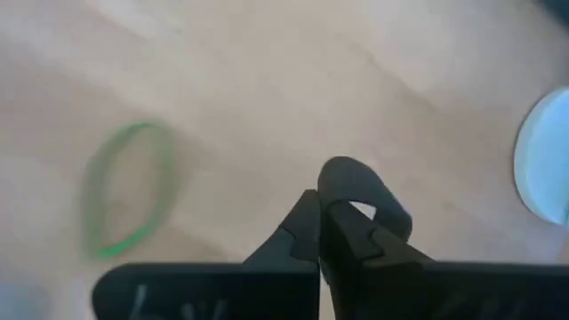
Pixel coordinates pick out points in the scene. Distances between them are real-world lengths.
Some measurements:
Straight-line distance, the point at (x=539, y=159) to the point at (x=204, y=246): 23.2 centimetres.
Seen from the camera, the point at (x=426, y=84) lies at a depth of 18.0 centimetres.
In camera coordinates, the point at (x=206, y=111) has a depth of 15.4 centimetres.
Measured from the camera, the farther of the point at (x=498, y=40) and the point at (x=204, y=246) is the point at (x=498, y=40).
From the viewpoint of this photo, the point at (x=84, y=284) is 15.0 centimetres away.
